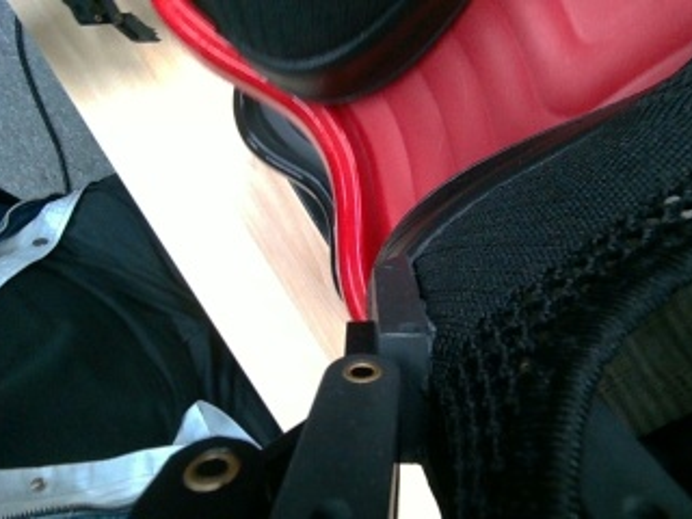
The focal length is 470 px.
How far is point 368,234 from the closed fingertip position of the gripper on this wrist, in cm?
9.7

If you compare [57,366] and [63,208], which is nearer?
[57,366]

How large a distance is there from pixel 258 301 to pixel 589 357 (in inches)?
18.44

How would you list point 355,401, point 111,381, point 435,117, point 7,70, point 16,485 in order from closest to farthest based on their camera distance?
point 355,401 → point 435,117 → point 16,485 → point 111,381 → point 7,70

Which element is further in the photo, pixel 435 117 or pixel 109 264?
pixel 109 264

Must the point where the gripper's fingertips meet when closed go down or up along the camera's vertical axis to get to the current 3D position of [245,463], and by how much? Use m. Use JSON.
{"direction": "down", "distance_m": 0.018}

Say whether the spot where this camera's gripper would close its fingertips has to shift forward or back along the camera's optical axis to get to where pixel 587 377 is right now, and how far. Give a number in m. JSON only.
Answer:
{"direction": "back", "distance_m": 0.051}

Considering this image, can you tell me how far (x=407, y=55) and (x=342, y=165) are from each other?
0.052 metres

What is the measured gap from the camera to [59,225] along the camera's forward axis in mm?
571

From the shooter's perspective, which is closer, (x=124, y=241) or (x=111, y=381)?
(x=111, y=381)

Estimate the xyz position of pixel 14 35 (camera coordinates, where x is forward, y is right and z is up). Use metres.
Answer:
(1.060, -0.711, 0.482)

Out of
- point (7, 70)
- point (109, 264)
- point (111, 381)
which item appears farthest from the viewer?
point (7, 70)

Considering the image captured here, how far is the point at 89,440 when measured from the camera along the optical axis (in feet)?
1.524

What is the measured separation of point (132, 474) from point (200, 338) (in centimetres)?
16.1

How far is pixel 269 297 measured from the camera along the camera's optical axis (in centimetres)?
51.2

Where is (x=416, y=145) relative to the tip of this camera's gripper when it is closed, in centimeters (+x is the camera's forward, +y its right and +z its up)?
(9.4, 1.4, 5.6)

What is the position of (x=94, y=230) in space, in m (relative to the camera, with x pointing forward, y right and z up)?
(0.577, -0.297, 0.035)

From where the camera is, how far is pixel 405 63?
0.615 feet

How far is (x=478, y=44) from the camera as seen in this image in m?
0.183

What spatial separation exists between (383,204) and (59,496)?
415mm

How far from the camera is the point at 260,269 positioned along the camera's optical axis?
0.512 m

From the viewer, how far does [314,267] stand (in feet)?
1.688

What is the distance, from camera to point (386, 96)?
20.3 centimetres

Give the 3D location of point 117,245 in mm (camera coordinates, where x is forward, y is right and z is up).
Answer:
(575, -268, 17)

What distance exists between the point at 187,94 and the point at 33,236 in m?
0.241

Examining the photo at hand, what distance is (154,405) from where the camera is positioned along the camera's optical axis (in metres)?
0.522

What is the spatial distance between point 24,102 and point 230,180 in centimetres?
83.2
